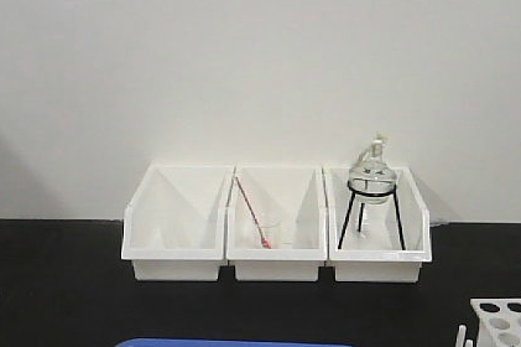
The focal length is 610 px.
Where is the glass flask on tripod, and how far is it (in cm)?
(373, 180), 100.5 cm
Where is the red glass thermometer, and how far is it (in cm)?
(262, 238), 104.1 cm
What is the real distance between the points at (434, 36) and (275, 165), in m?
0.35
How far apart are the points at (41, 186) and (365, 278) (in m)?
0.63
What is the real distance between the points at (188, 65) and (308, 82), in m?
0.21
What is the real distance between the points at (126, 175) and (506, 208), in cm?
70.7
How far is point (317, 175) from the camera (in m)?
1.09
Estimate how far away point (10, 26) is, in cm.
101.8
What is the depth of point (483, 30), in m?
1.01
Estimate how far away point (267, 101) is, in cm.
105.7
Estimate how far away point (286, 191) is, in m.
1.11
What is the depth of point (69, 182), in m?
1.13
